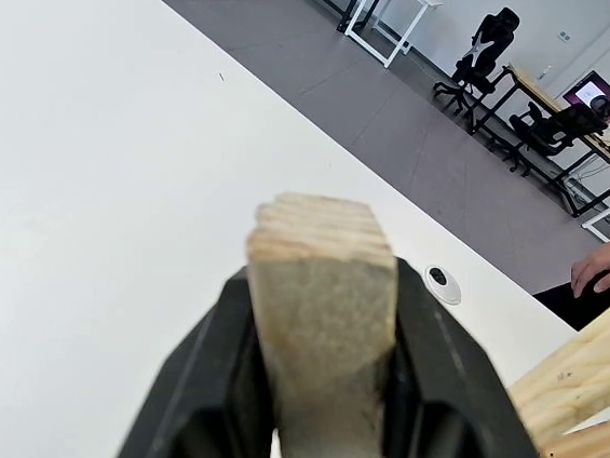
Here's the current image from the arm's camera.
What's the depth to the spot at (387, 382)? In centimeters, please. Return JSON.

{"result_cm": 6.0}

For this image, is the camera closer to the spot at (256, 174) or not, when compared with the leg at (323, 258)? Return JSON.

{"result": false}

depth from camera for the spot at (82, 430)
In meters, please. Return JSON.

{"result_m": 0.173}

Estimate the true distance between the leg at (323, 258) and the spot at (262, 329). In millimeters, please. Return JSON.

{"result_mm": 18}

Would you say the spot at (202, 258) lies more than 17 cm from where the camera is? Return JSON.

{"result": true}

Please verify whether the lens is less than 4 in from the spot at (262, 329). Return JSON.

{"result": true}

